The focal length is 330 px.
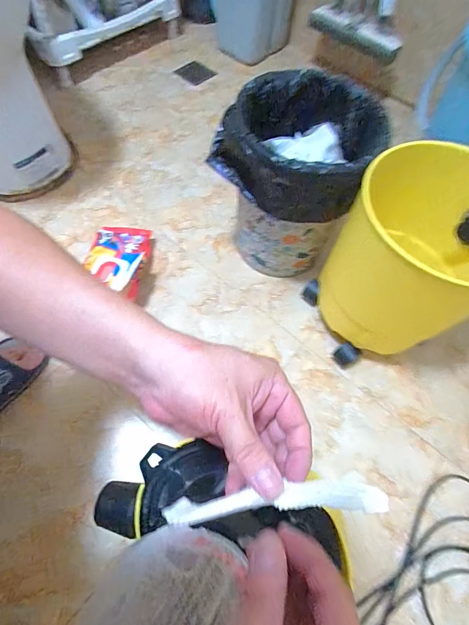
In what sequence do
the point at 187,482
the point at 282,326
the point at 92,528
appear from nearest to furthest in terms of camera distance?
the point at 187,482, the point at 92,528, the point at 282,326

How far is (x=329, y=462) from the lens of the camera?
1.820 ft

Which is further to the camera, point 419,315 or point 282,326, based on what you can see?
point 282,326

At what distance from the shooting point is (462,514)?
0.520 meters

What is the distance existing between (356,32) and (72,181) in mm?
833

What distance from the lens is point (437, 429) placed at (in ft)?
1.905

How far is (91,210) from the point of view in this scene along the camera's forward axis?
0.752m

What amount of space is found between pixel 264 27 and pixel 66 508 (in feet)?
4.885

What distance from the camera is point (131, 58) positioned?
1008 millimetres

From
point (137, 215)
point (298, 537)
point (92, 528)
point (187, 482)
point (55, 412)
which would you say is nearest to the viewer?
point (298, 537)

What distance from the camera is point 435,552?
493 mm

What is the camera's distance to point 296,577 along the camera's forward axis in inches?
7.04

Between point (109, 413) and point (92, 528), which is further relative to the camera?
point (109, 413)

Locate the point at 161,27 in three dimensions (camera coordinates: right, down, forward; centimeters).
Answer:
(-22.6, -88.9, 103.7)

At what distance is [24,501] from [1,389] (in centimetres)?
17.3

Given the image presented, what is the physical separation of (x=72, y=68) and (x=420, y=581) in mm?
1362

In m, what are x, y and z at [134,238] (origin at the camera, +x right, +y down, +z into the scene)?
(-0.199, -0.147, 0.662)

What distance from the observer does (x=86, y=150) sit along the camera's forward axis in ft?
2.787

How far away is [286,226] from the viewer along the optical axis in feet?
1.806

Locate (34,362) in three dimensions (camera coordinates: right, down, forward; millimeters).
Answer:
(-340, 85, 565)

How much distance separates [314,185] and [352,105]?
183 mm

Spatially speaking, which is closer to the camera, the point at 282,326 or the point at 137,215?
the point at 282,326

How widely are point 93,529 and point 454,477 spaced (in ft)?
1.874
